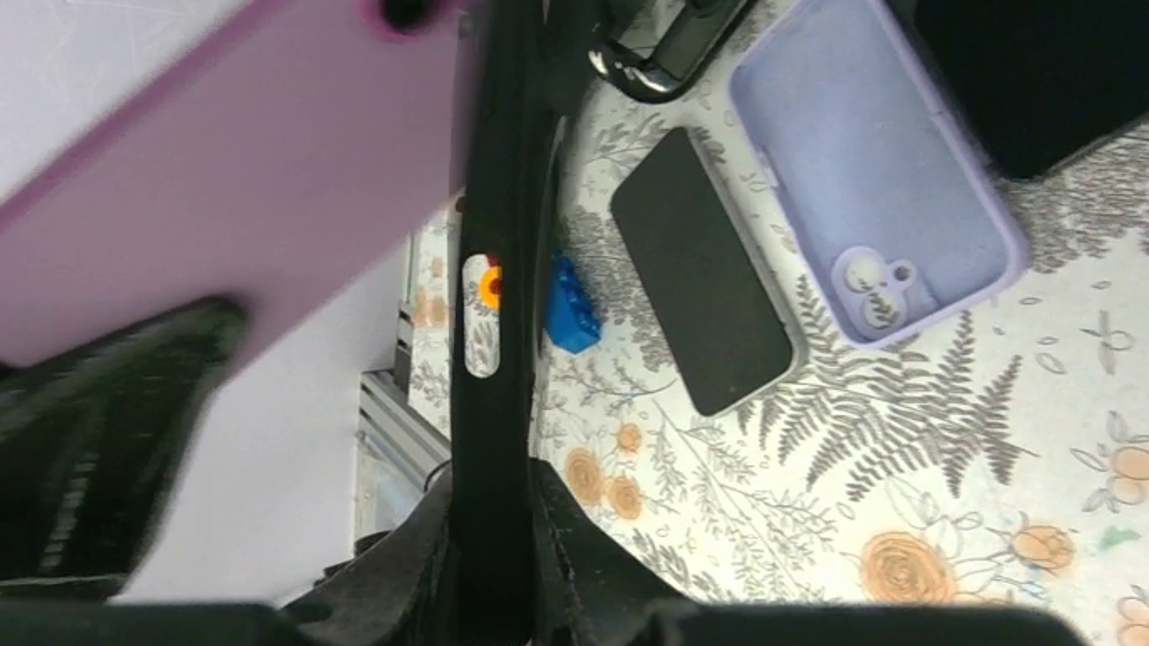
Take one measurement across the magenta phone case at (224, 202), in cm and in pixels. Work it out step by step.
Real size ≈ 12.2 cm
Opposite edges: (22, 366), (457, 14)
Apparent size = √((457 - 22)² + (366 - 14)²) = 560 px
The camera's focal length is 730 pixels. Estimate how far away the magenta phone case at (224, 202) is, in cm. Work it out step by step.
Distance = focal length × real size / apparent size = 730 × 12.2 / 560 = 15.9 cm
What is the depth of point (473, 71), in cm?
11.9
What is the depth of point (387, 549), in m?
0.095
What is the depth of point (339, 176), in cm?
16.3
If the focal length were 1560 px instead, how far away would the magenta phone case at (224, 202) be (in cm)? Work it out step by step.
Distance = focal length × real size / apparent size = 1560 × 12.2 / 560 = 34.0 cm
